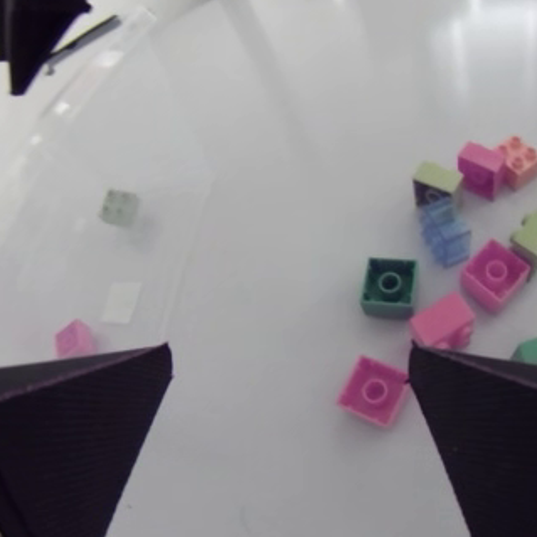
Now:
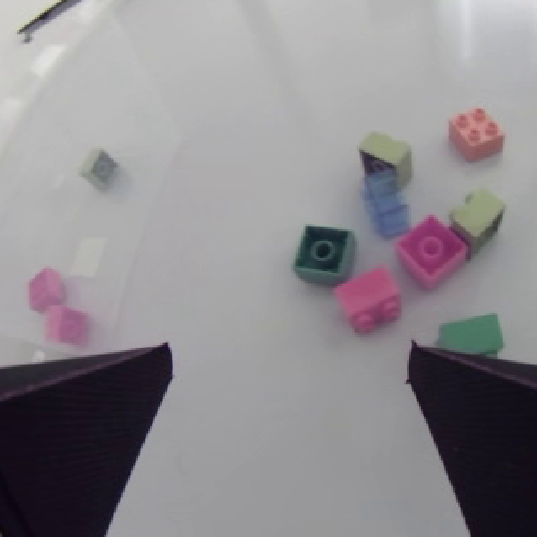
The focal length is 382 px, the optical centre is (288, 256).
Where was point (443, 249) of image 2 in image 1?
[507, 271]
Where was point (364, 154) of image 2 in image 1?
[418, 184]
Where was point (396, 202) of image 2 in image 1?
[458, 229]
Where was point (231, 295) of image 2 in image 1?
[289, 337]
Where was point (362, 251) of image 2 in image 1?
[424, 280]
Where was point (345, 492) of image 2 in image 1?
[436, 528]
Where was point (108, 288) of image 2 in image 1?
[145, 337]
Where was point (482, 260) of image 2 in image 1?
out of view
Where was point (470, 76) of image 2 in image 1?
[498, 104]
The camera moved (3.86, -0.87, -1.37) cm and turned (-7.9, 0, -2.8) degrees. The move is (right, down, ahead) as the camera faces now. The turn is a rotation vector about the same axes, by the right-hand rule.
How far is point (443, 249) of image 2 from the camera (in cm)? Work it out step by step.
In image 1: (507, 271)
Lens distortion: too large to triangulate
Estimated depth ≈ 21.3 cm
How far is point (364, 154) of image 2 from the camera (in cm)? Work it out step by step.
In image 1: (418, 184)
Lens distortion: too large to triangulate
Estimated depth ≈ 24.9 cm
